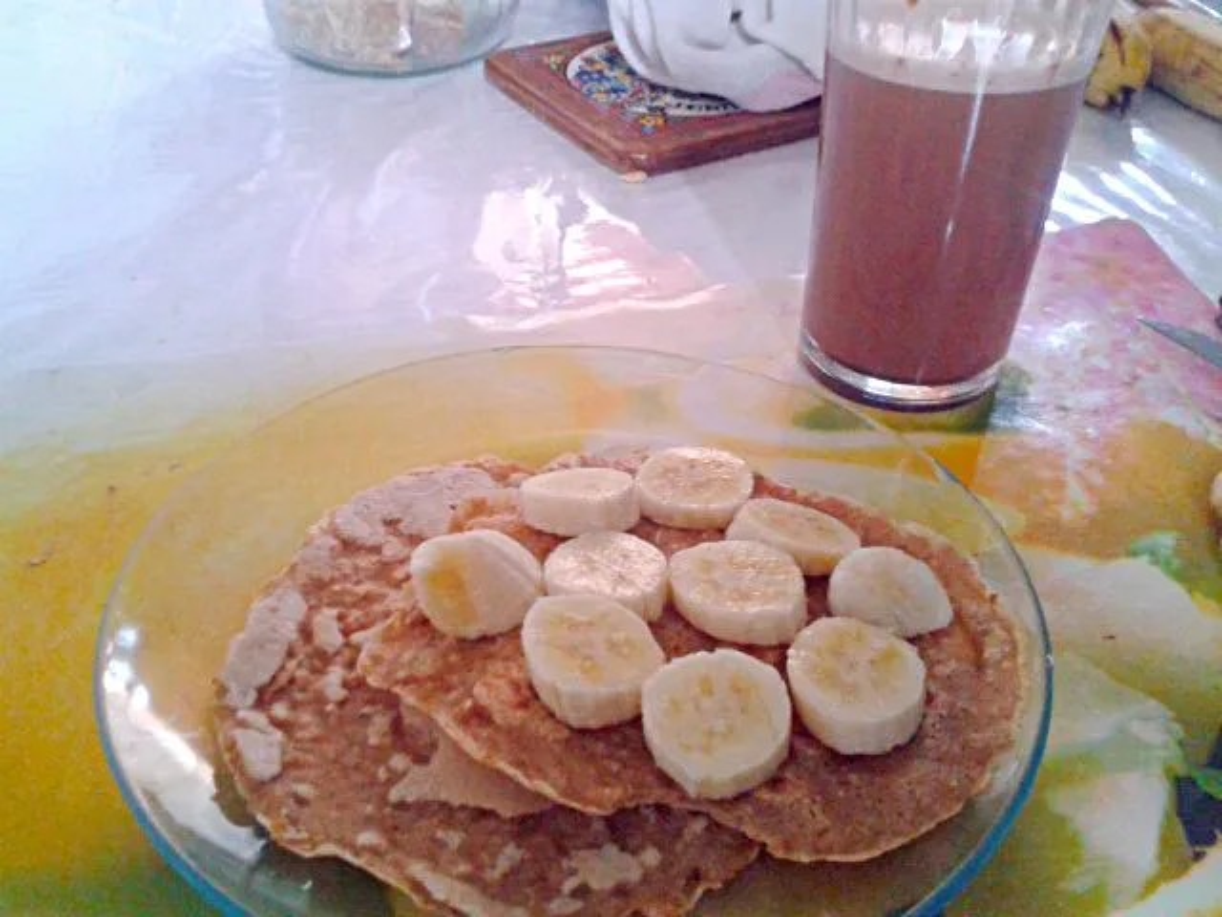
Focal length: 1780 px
the chocolate colored drink camera depth (cm) ... 49.3
the round banana slice at pixel (716, 723) camera depth (cm) ... 37.8
shallower of the wooden coaster and the golden brown pancake at pixel (808, 776) ... golden brown pancake
point (1098, 738) depth (from camera) (cm) ... 40.5
depth to point (1093, 780) (cm) ... 39.5
depth reading for point (365, 730) (cm) ... 39.6
the wooden coaster at pixel (632, 109) distance from point (1093, 780) (cm) ... 36.1
